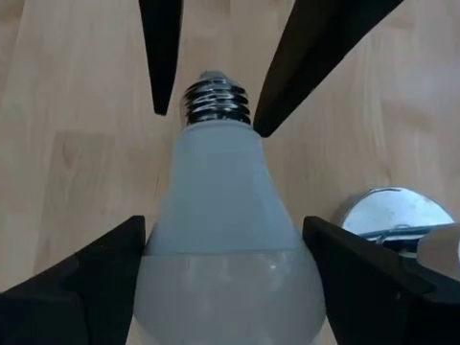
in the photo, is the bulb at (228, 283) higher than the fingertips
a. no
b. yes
a.
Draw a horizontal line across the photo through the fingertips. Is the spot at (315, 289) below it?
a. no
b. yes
b.
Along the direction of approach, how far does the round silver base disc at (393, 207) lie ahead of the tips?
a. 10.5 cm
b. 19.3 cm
a.
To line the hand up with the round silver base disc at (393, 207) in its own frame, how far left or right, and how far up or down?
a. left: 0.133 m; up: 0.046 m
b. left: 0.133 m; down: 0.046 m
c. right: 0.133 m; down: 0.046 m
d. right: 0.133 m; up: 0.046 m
c.
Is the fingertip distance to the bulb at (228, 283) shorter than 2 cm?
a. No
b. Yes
a.
